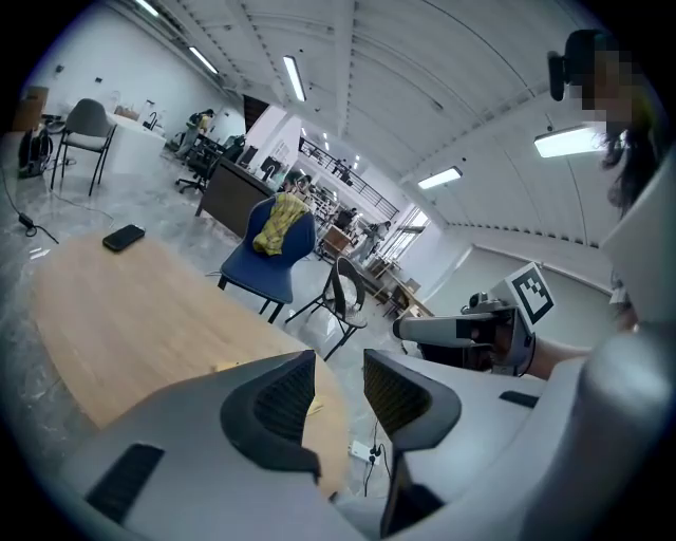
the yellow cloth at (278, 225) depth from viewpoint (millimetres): 871
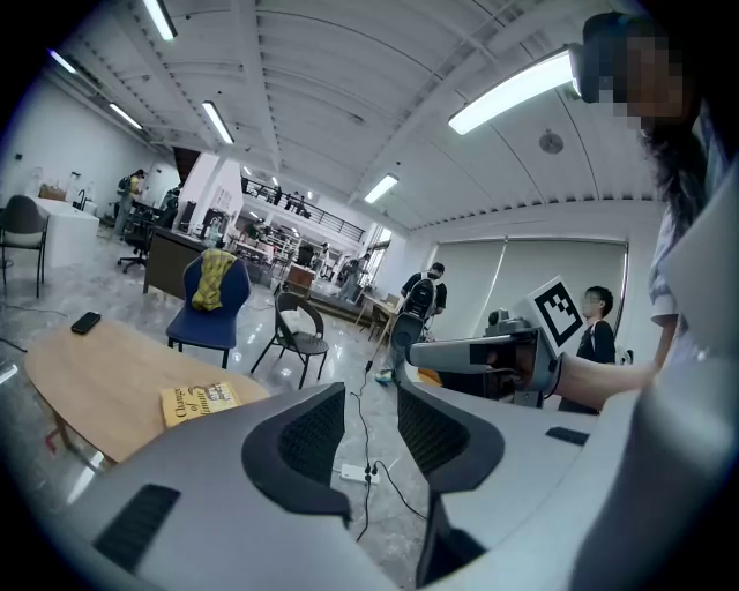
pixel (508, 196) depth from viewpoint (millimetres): 1823
